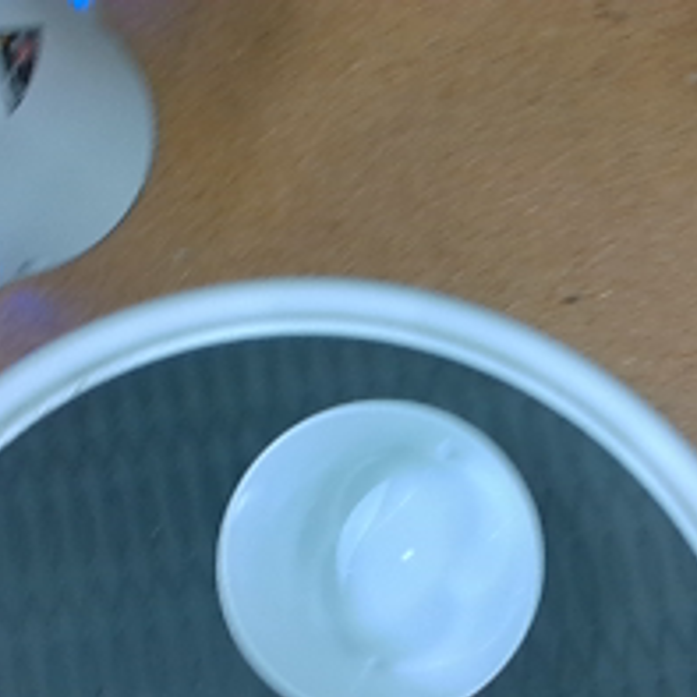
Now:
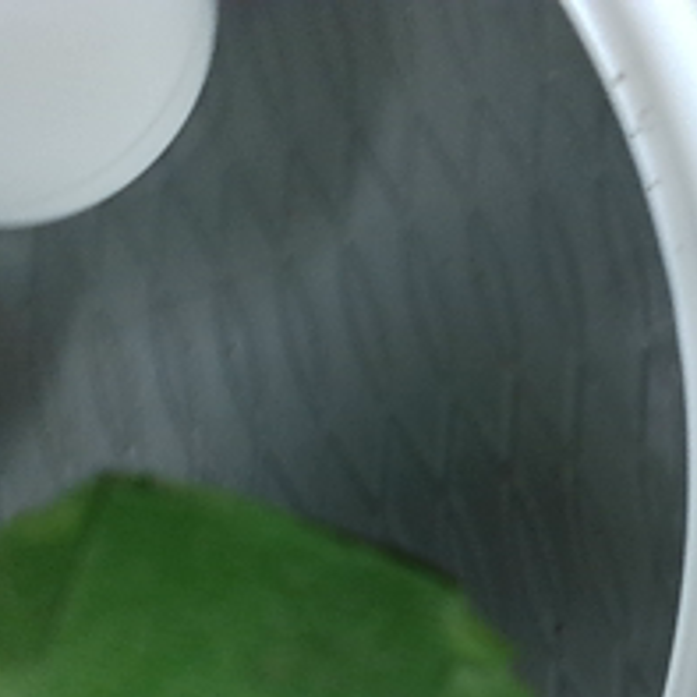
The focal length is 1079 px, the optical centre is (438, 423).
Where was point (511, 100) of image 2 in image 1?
[683, 619]
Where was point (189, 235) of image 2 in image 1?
[507, 680]
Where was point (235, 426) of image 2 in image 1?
out of view
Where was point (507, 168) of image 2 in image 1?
[680, 656]
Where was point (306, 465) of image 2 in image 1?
out of view
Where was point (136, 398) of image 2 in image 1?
out of view
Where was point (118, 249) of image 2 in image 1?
hidden
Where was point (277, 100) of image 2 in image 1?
[557, 610]
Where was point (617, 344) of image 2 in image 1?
out of view
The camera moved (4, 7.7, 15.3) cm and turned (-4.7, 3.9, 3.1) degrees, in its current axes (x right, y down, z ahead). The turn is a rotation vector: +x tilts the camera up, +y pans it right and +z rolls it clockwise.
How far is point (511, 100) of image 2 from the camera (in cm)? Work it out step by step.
Match in image 1: (683, 619)
Lens distortion: small
Without the rotation = (683, 619) rotated by (4.7, -3.9, -3.1) degrees = (612, 516)
Disparity in y = 516 − 100 = 416 px
Pixels from centre = 516 − 423 = 93 px
Depth = (focal length × move down − pixels from centre × move ahead) / disparity = (1079 × 7.7 − 93 × 15.3) / 416 = (8308.3 − 1422.9) / 416 = 6885.4 / 416 = 16.6 cm
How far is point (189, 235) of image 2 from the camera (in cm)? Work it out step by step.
Match in image 1: (507, 680)
Lens distortion: small
Without the rotation = (507, 680) rotated by (4.7, -3.9, -3.1) degrees = (444, 586)
Disparity in y = 586 − 235 = 351 px
Pixels from centre = 586 − 423 = 163 px
Depth = (focal length × move down − pixels from centre × move ahead) / disparity = (1079 × 7.7 − 163 × 15.3) / 351 = (8308.3 − 2493.9) / 351 = 5814.4 / 351 = 16.6 cm
